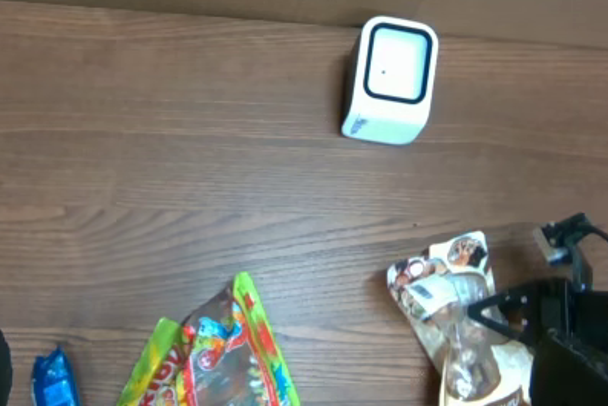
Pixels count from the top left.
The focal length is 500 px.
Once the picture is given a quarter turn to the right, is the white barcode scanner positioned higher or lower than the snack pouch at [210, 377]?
Lower.
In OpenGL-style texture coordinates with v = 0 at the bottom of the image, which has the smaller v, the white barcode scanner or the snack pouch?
The snack pouch.
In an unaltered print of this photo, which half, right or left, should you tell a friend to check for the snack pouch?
Left.
